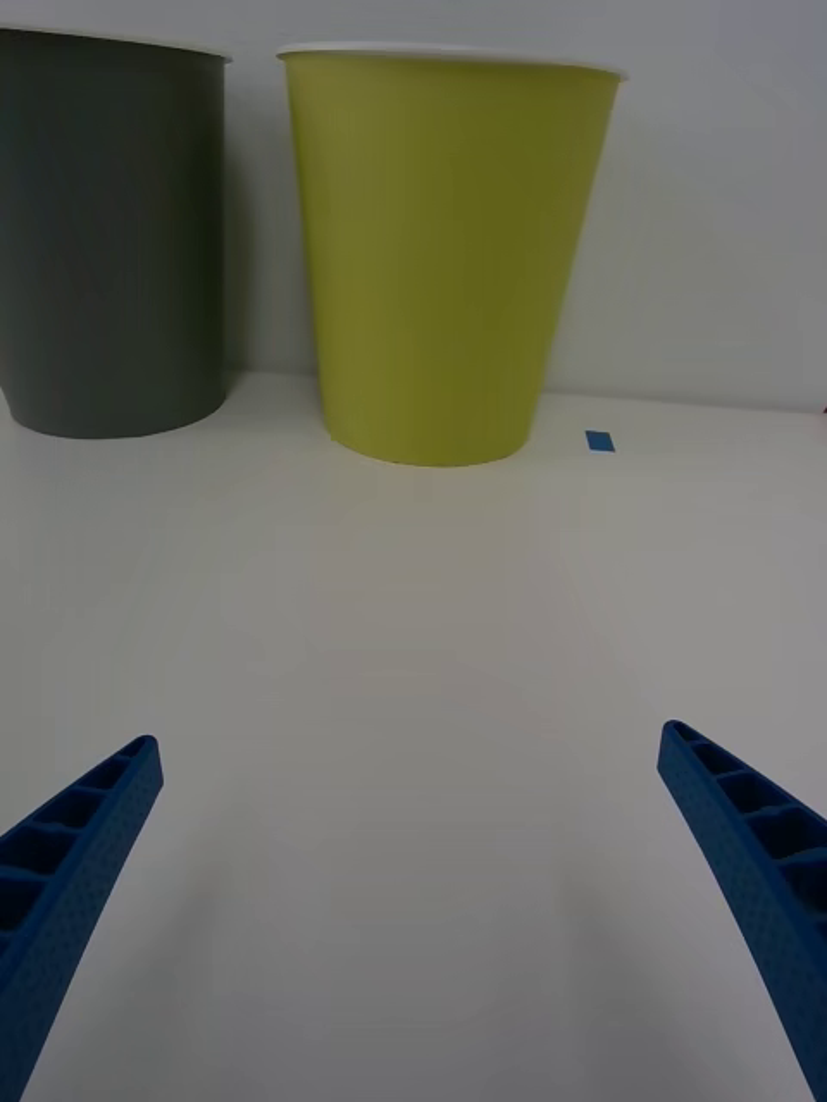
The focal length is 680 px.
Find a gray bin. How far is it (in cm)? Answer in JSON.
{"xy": [112, 190], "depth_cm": 39.0}
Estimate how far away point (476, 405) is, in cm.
43.7
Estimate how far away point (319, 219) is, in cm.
39.7
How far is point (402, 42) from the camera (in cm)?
46.6
